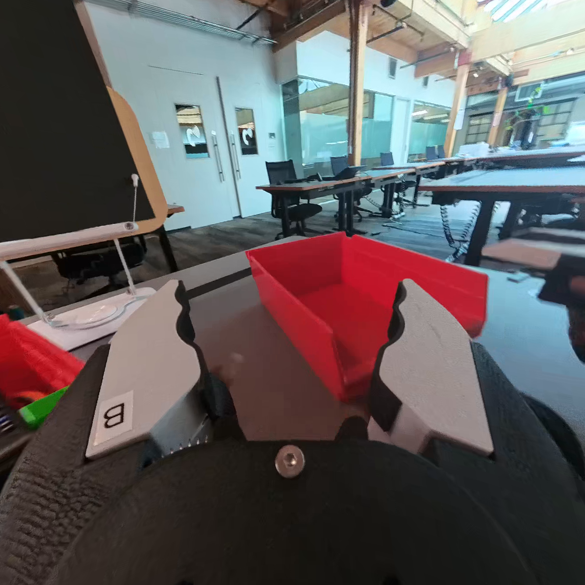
Question: How far does the dark grey table @ (x=221, y=304) sit from the surface at (x=17, y=209)? Report lengths in mm.
Answer: About 313 millimetres.

Question: Which lies at a shorter distance from the camera: the white lamp stand @ (x=85, y=313) or the surface at (x=159, y=55)?
Answer: The white lamp stand @ (x=85, y=313).

Question: How much more depth does the surface at (x=511, y=156) have than the red bin @ (x=373, y=279)? Report lengths in mm.
Answer: About 1632 millimetres.

Question: I want to know how far the large black board @ (x=57, y=120) is from the camera. Report lengths in mm.
Answer: About 363 millimetres.

Question: Could you estimate how much farther the surface at (x=423, y=28) is from the camera than the dark grey table @ (x=221, y=304)? Report lengths in mm.
Answer: About 4332 millimetres.

Question: Let me know the depth of the surface at (x=17, y=209). Report lengths in mm.
Answer: About 342 millimetres.

Question: If you stretched a string from the white lamp stand @ (x=85, y=313) straight to the large black board @ (x=57, y=120), how long would it be? Report lengths in mm.
Answer: About 319 millimetres.

